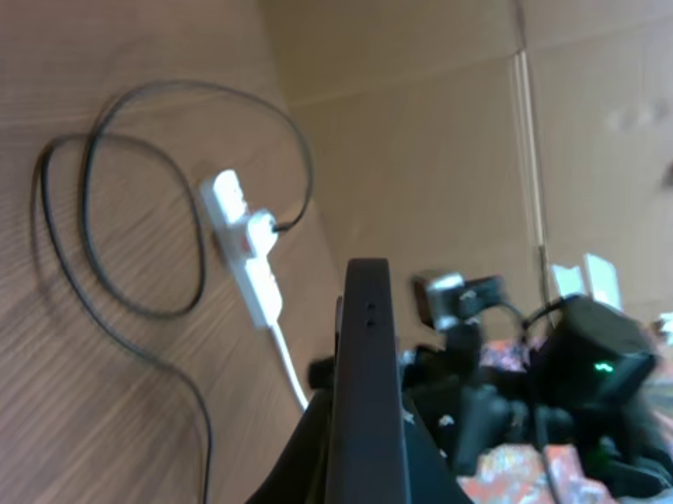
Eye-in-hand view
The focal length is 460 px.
The point at (627, 184) appears at a camera distance of 83.3 centimeters.
The direct distance between the point at (506, 129) and the point at (627, 184) works out to 26.0 centimeters.
From the point at (546, 200) to the point at (572, 72) it is 24.0 centimeters.
The z-distance from the camera to the point at (572, 72) is 77.0 centimeters.
Checking the point at (199, 450) against the point at (506, 129), the one with less depth is the point at (199, 450).
